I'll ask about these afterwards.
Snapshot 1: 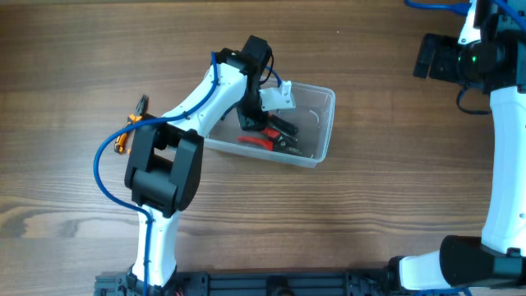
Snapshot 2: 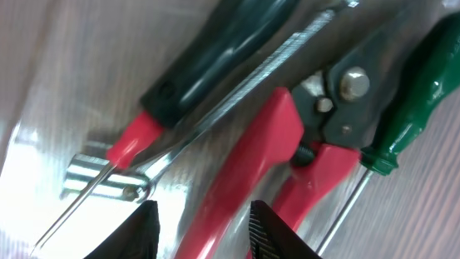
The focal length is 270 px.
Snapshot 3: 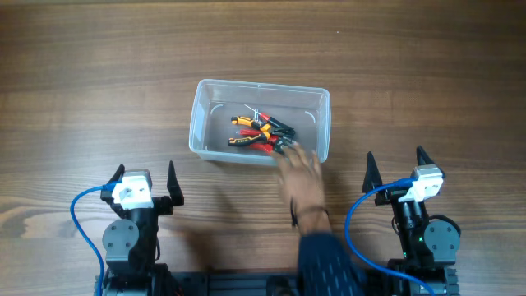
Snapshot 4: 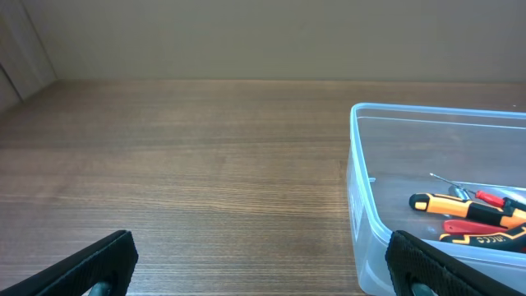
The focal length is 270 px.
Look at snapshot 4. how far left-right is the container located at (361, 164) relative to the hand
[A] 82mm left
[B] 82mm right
B
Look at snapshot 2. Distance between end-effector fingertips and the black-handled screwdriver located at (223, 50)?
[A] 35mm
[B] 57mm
B
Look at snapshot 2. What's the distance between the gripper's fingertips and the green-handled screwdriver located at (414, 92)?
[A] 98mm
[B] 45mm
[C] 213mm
A
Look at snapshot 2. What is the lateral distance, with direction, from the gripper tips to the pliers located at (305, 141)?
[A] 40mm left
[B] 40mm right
B
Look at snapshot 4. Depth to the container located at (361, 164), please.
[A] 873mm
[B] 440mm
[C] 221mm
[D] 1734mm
C
